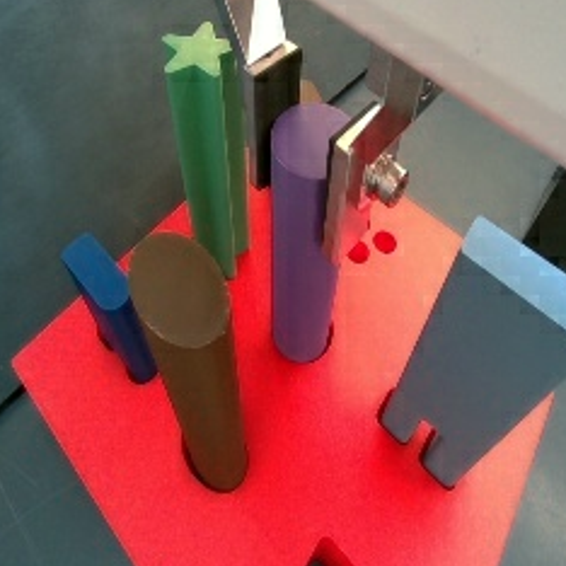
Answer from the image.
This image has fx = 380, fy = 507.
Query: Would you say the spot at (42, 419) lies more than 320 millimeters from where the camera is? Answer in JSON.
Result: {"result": false}
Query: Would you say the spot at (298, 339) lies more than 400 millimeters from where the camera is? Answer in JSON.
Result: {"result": false}
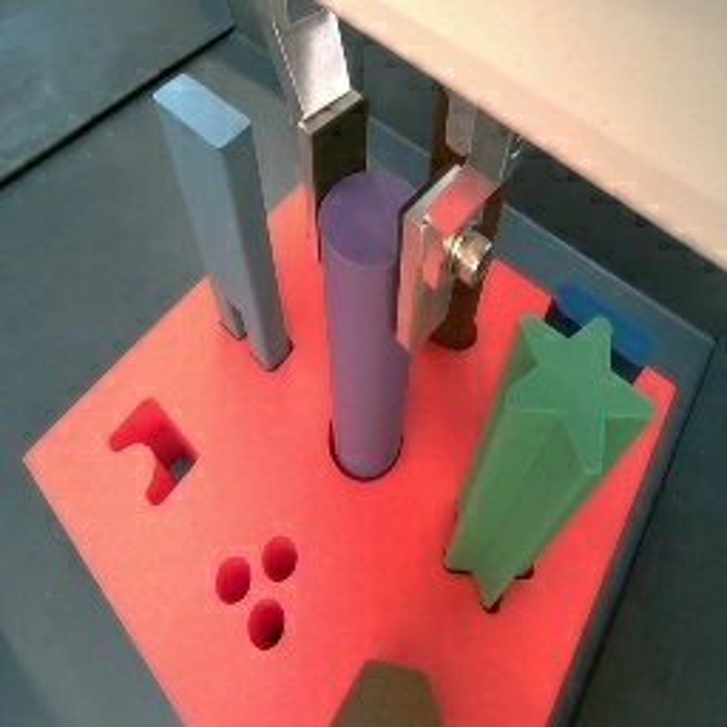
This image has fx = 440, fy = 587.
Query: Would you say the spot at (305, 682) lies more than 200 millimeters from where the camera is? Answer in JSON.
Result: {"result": false}
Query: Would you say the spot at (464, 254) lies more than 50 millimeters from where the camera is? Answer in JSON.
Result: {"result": true}
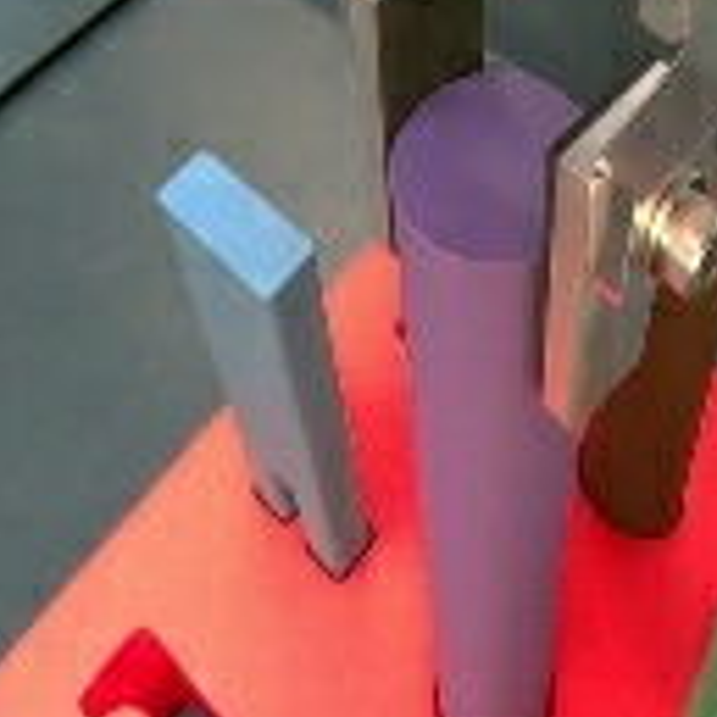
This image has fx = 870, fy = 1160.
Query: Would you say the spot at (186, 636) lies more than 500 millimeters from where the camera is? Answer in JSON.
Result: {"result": false}
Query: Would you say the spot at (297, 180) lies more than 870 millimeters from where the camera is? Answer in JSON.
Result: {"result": false}
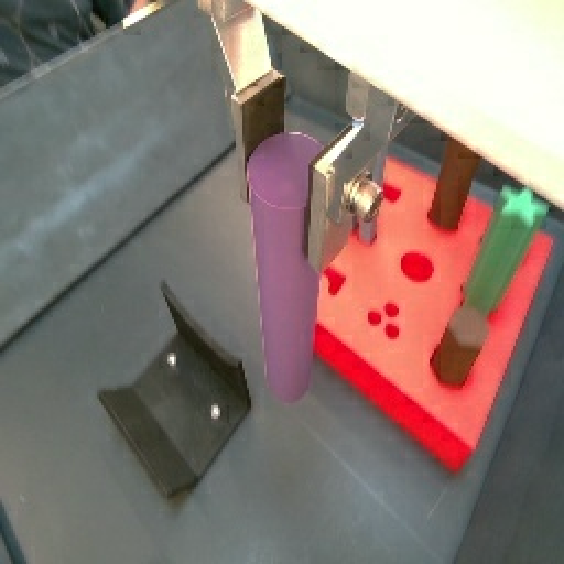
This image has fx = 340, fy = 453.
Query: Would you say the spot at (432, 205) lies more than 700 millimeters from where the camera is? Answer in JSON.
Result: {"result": false}
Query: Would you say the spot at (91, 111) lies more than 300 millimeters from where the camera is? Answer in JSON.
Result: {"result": true}
